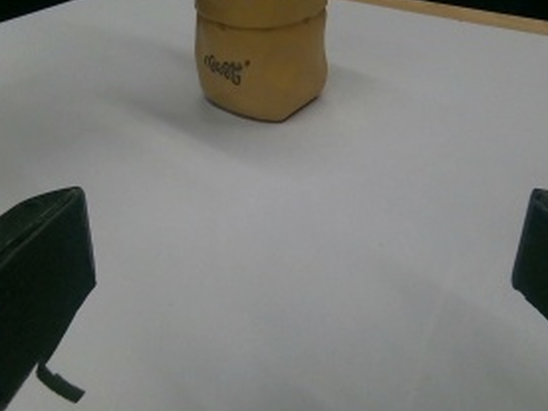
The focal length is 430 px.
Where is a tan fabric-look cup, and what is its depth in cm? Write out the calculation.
Position in the image: (261, 56)
Edge pixels: (197, 39), (322, 39)
Span in pixels = 322 - 197 = 125 px
Physical span ≈ 7.4 cm
Depth = focal length * physical span / span in pixels = 430 * 7.4 / 125 = 25.5 cm
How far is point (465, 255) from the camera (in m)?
0.176
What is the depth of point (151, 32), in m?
0.405
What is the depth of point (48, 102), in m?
0.308
